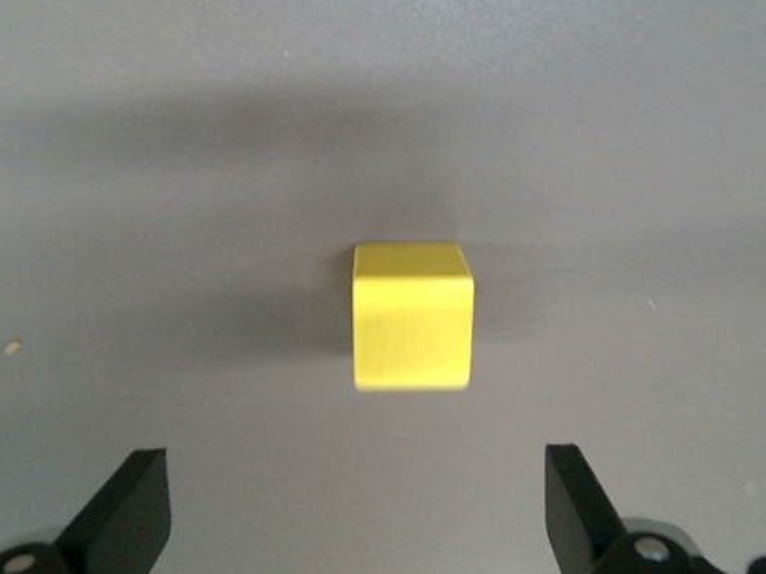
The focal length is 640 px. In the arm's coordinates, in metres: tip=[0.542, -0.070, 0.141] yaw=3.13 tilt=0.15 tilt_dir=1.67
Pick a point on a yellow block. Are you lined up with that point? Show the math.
Yellow block: pixel (412, 288)
Spot straight below the gripper: (365, 316)
Gap right in the image: about 0.019 m
Gap up in the image: about 0.011 m
Image right, in the arm's axes = (cos(yaw), sin(yaw)) = (cos(3.13), sin(3.13)) = (-1.000, 0.012)
Image up, in the arm's axes = (-sin(yaw), cos(yaw)) = (-0.012, -1.000)
Move = gap right * image right + gap up * image up = 0.019 * (-1.000, 0.012) + 0.011 * (-0.012, -1.000) = (-0.019, -0.011) m
Goal = tip + move = (0.542, -0.070) + (-0.019, -0.011) = (0.523, -0.081) m
Distance to move = sqrt((-0.019)^2 + (-0.011)^2) = 0.022 m
Lined up (within 0.02 m)? 0.022 >= 0.02, so no
